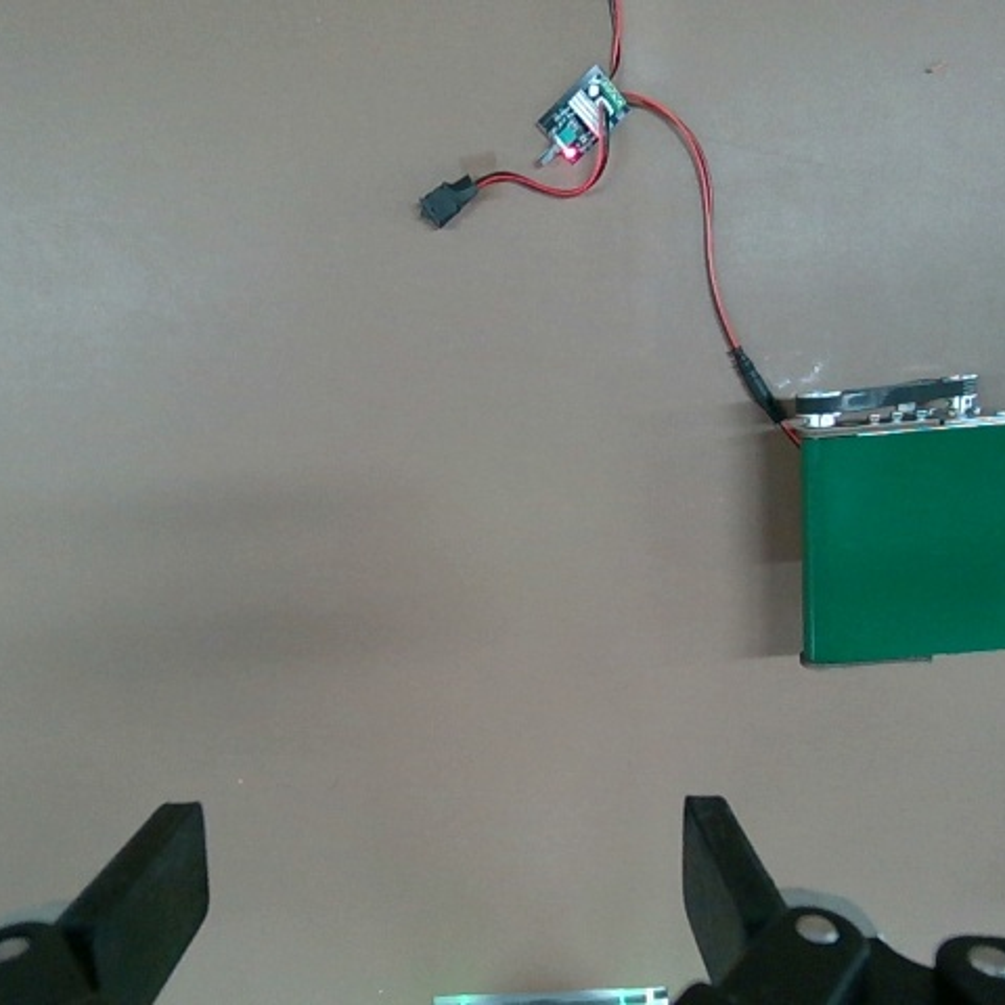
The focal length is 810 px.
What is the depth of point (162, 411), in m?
0.572
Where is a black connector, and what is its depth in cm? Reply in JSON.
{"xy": [449, 197], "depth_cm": 52.6}
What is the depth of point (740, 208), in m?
0.534
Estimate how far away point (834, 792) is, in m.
0.625
